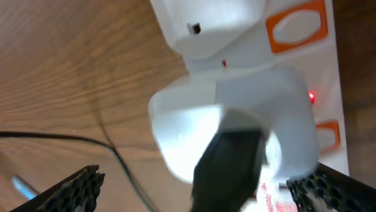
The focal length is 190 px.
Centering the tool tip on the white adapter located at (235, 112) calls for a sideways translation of 1.7 centimeters to the right.
